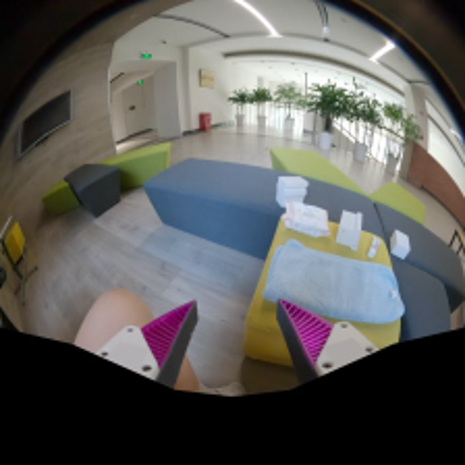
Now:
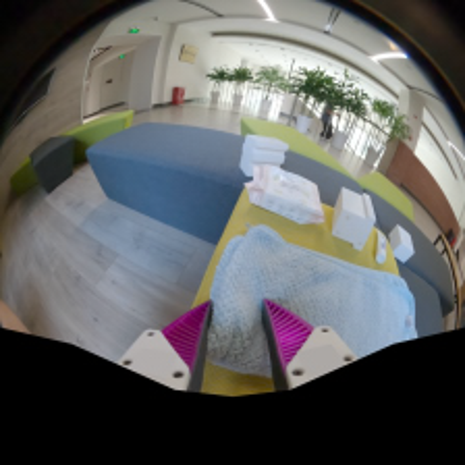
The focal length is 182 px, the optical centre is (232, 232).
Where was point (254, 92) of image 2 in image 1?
[276, 111]
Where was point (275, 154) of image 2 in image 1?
[299, 190]
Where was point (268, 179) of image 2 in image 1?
[295, 212]
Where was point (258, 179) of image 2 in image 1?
[288, 212]
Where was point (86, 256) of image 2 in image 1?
[150, 271]
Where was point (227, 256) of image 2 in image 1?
[275, 255]
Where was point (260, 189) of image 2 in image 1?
[290, 219]
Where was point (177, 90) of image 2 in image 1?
[203, 116]
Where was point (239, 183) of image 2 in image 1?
[277, 213]
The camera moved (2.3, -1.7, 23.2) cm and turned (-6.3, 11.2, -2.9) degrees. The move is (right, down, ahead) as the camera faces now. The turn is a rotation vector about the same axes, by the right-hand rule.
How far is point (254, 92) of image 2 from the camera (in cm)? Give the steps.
In image 1: (276, 111)
Lens distortion: too large to triangulate
Depth by eye ~ 458.3 cm
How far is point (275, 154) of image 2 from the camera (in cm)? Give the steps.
In image 1: (299, 190)
Lens distortion: too large to triangulate
Depth by eye ~ 46.6 cm
